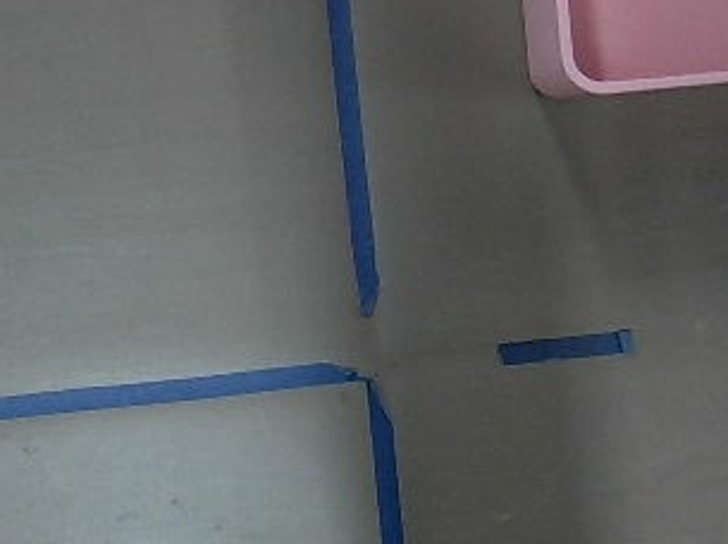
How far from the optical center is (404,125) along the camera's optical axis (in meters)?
0.496

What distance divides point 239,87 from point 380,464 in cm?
18.1

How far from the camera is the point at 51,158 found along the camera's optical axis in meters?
0.490

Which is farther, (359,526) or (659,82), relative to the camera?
(359,526)

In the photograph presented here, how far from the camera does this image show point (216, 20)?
0.490m

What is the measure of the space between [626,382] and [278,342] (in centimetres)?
16.0

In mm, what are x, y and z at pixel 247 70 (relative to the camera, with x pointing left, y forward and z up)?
(52, 491, 90)

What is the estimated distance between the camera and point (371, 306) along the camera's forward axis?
49.9 cm

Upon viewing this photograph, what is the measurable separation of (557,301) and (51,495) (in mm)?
245

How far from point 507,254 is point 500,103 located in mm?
67

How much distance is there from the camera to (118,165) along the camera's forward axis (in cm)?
49.1

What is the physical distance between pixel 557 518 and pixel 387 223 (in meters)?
0.156

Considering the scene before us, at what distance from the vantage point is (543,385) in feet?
1.654

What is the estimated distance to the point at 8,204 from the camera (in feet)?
1.608

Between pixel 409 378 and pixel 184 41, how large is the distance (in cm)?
18.1

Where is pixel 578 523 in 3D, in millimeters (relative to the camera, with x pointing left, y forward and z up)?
(-98, 508, -116)

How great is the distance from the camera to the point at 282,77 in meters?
0.492

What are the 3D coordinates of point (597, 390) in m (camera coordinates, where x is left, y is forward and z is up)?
(-0.106, 0.505, -0.054)

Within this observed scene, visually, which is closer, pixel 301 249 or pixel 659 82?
pixel 659 82

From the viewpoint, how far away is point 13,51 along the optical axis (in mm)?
487

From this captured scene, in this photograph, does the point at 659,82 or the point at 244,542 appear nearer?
the point at 659,82
